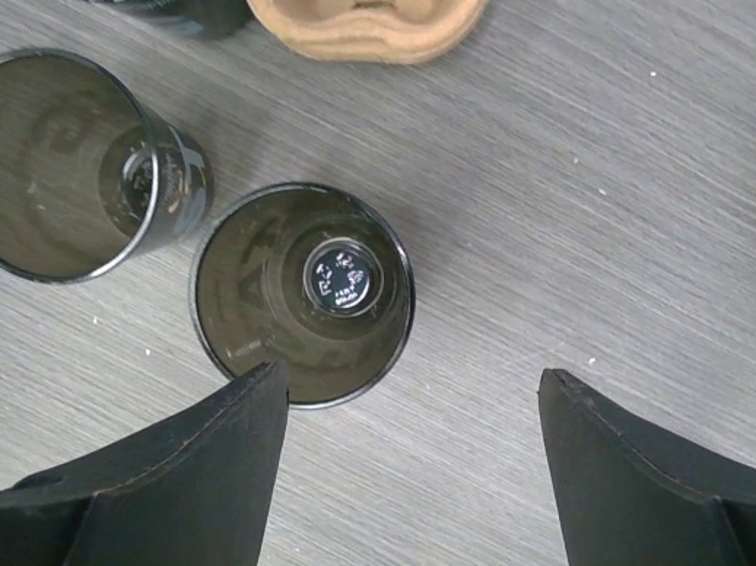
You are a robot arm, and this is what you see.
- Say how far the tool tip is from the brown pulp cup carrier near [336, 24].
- 166 mm
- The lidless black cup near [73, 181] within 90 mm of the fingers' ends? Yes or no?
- no
